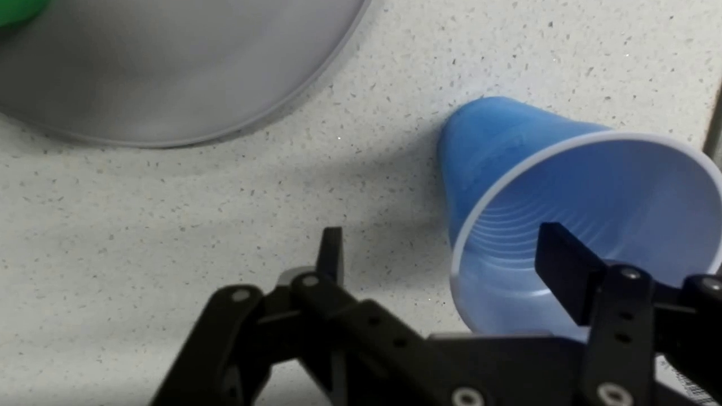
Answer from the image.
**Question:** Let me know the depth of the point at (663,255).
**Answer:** 15.8 cm.

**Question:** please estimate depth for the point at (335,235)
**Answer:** 15.0 cm.

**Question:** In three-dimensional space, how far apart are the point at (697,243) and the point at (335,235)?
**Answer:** 12.8 cm.

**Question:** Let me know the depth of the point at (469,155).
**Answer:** 16.5 cm.

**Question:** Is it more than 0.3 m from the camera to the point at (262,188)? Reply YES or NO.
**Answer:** NO.

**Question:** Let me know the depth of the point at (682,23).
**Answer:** 21.8 cm.

